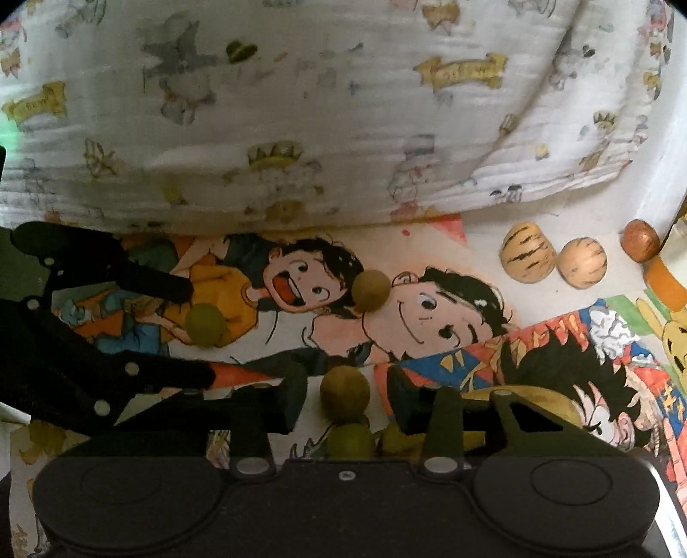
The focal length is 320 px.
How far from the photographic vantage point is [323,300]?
0.226m

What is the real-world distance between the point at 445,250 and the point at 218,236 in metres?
0.197

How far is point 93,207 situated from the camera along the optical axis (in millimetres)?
186

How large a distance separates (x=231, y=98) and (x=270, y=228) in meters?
0.110

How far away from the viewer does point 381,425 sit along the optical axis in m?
0.162

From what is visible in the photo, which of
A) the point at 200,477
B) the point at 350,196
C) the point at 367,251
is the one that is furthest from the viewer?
the point at 367,251

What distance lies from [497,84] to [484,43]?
0.111ft

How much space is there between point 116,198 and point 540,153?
35.5 cm

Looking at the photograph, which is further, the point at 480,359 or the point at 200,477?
the point at 480,359

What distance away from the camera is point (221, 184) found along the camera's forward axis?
0.196 meters

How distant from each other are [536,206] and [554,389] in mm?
217

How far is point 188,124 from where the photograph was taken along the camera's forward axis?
0.530 ft

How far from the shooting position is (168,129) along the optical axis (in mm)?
160

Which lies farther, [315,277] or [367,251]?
[367,251]

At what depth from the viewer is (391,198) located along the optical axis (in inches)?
9.50

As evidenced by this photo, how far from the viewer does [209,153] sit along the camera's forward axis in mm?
177

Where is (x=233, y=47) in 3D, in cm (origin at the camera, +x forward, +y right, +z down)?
(13.5, -6.5, -14.2)

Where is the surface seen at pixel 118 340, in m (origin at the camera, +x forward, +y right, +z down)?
(0.179, -0.158, 0.030)

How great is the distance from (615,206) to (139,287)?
0.561 metres

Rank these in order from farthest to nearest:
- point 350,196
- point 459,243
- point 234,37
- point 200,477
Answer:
1. point 459,243
2. point 350,196
3. point 234,37
4. point 200,477

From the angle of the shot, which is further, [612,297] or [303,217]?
[612,297]

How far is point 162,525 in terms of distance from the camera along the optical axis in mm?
35

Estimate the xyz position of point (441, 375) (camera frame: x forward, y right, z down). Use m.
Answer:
(0.190, 0.058, 0.050)
